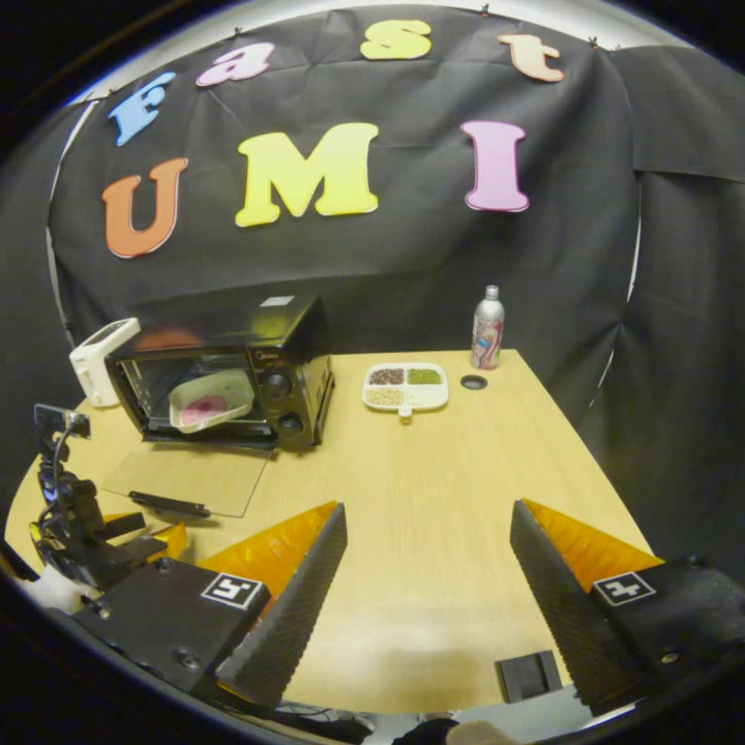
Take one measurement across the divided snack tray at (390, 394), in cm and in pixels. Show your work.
Actual size ≈ 15.7 cm
Edges: (362, 390), (447, 390)
Size in pixels = 447 - 362 = 85 px
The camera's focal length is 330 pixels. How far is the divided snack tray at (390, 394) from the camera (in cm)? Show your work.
Distance from the camera = focal length × actual size / size in pixels = 330 × 15.7 / 85 = 61.0 cm
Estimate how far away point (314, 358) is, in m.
0.507
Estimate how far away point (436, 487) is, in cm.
41.6
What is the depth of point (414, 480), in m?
0.426
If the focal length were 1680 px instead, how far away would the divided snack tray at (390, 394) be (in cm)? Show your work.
Distance from the camera = focal length × actual size / size in pixels = 1680 × 15.7 / 85 = 310.3 cm
